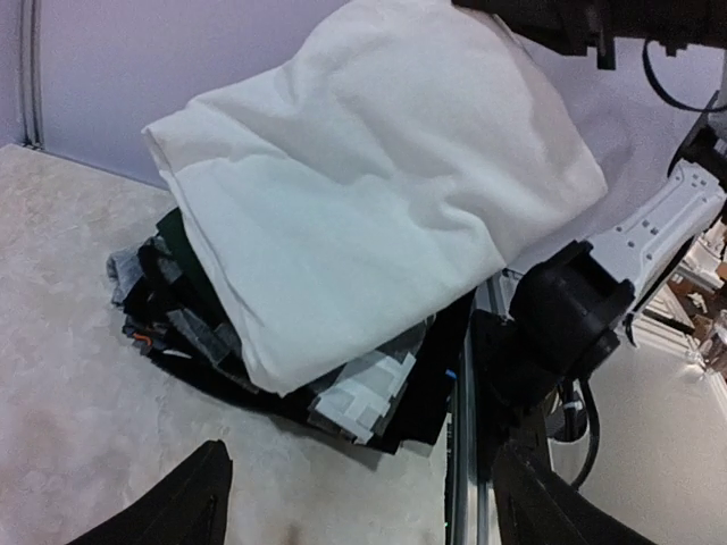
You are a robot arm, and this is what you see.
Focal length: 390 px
For a straight-on approach to the white cloth at column 354, row 184, shift the end effector 0.4 centimeters left and 3.5 centimeters up.
In camera coordinates, the white cloth at column 354, row 184 has a depth of 22.9 centimeters.
